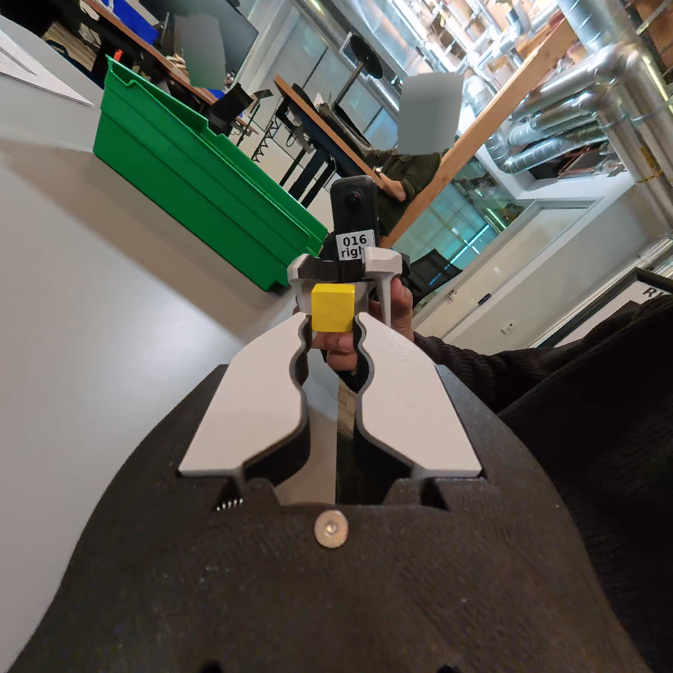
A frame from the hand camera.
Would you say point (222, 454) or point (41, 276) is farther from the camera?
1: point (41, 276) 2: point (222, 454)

1: point (41, 276)

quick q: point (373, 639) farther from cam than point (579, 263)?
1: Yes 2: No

2: No

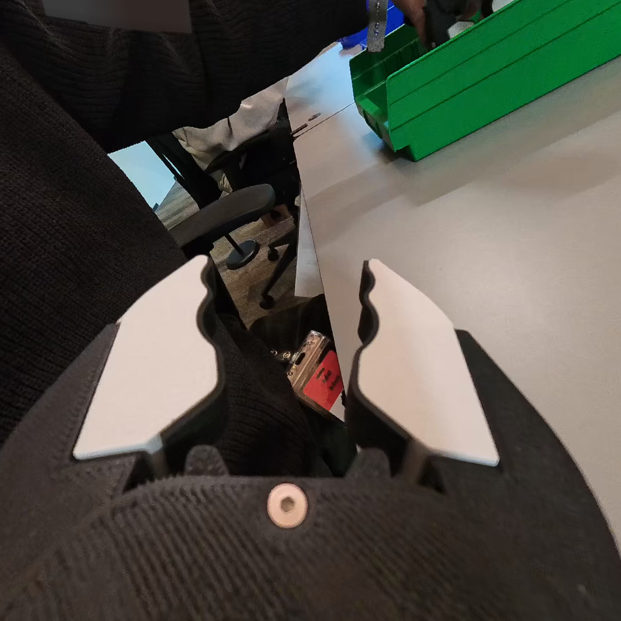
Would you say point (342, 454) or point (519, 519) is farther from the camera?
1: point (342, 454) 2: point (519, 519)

1: point (342, 454)

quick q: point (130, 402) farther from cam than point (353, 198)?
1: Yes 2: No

2: No

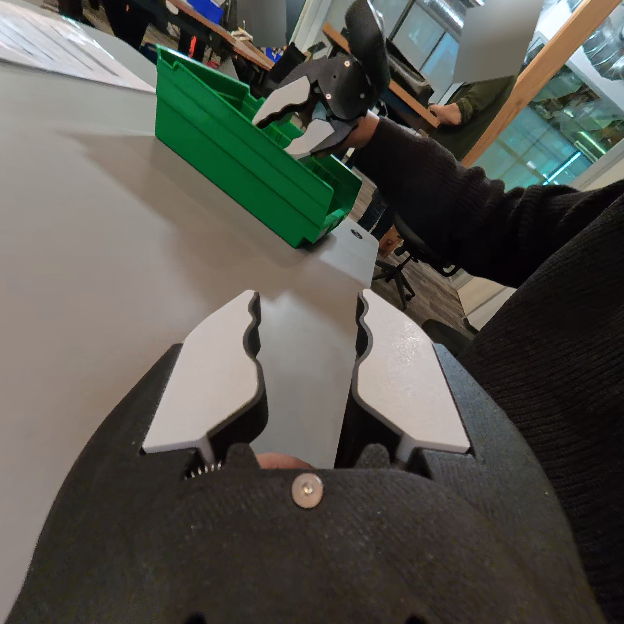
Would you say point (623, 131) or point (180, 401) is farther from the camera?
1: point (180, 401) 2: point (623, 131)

2: point (623, 131)

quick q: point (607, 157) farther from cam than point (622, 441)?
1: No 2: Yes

2: Yes

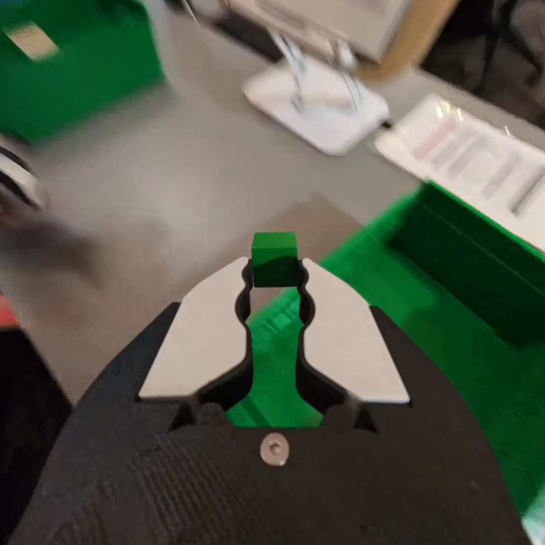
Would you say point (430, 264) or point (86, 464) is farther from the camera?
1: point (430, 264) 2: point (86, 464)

1: point (430, 264)

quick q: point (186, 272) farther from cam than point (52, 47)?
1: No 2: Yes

1: No

